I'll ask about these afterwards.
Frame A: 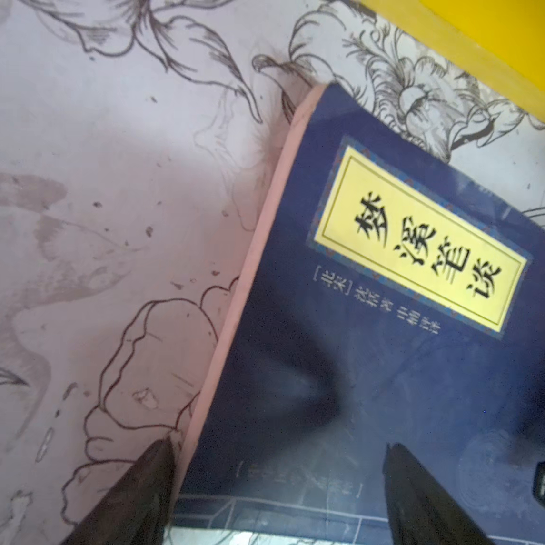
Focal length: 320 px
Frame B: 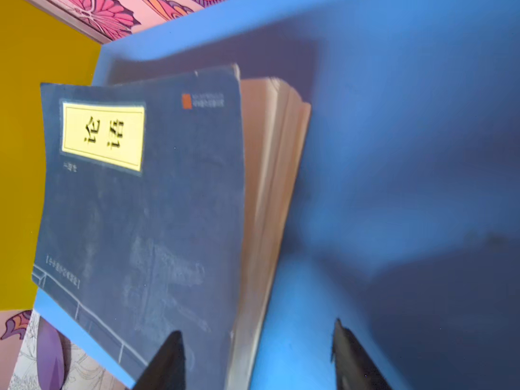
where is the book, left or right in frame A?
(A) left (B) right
B
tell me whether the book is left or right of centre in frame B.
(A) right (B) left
B
